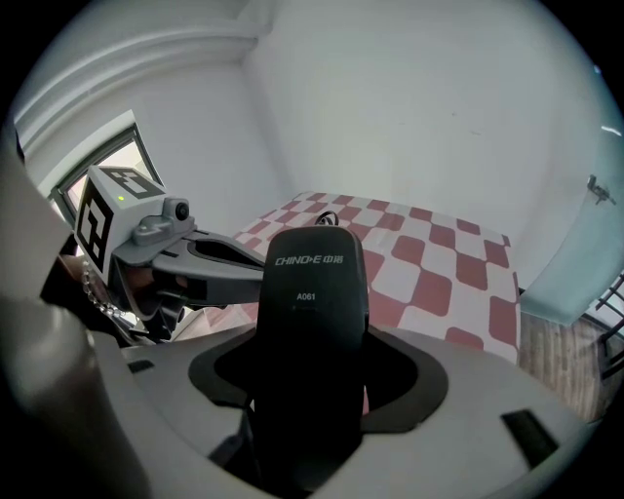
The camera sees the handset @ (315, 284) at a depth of 8 centimetres.
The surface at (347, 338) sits 7 centimetres from the camera.
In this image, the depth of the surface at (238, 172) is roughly 120 centimetres.
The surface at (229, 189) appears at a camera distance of 119 centimetres.
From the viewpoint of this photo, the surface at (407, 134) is 62 centimetres away.
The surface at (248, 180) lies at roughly 130 centimetres from the camera.
